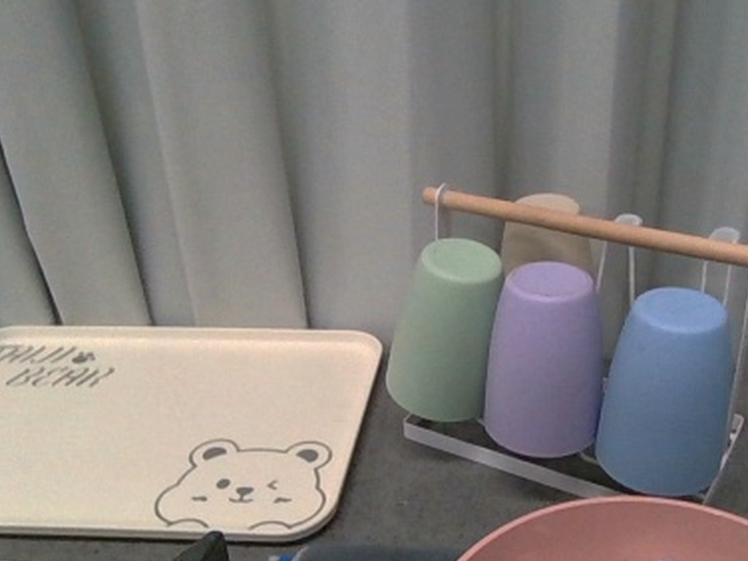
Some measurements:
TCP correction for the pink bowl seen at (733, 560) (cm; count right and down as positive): (+11.7, +20.0)
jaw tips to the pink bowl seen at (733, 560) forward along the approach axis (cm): 21.2
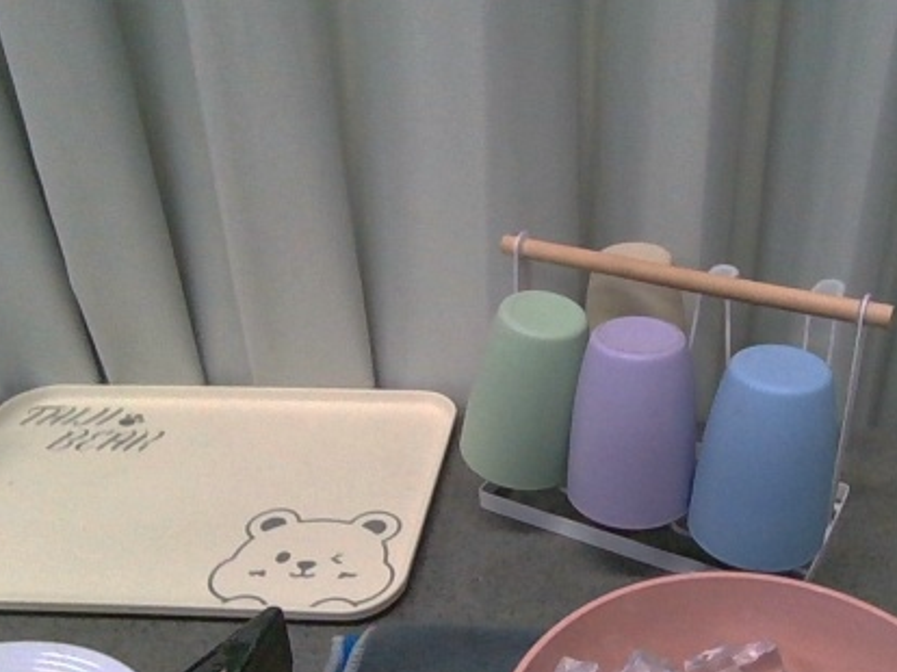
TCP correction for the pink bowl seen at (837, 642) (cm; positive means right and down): (+11.7, +20.1)
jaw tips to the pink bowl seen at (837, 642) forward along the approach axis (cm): 21.1
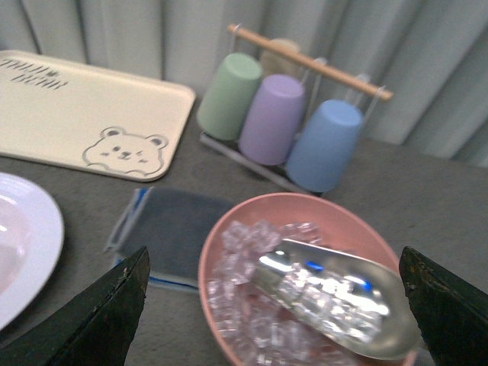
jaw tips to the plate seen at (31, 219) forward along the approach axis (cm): 19.8
